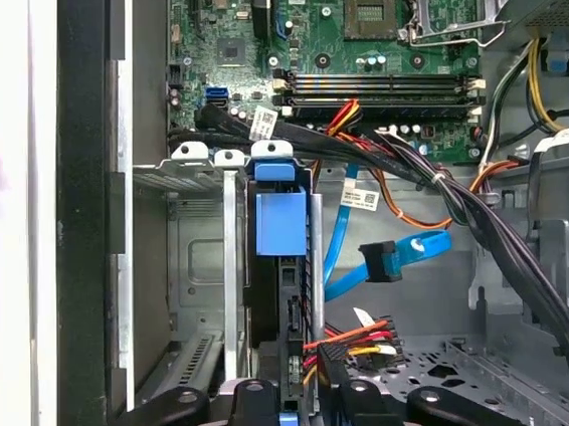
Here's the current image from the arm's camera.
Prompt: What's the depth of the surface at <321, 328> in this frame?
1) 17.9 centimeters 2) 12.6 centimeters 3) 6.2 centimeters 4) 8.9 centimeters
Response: 1

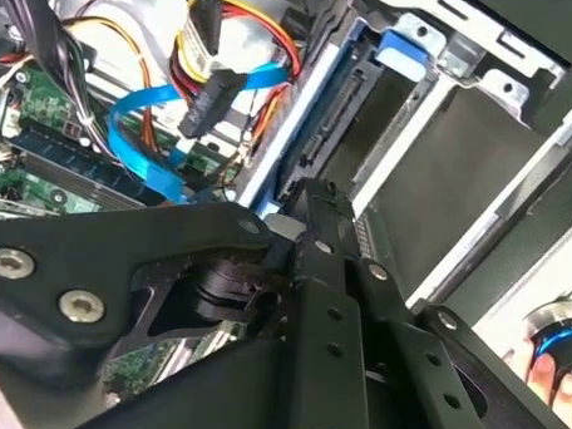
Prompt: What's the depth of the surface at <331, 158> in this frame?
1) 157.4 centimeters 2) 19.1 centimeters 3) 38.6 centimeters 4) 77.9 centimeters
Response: 2

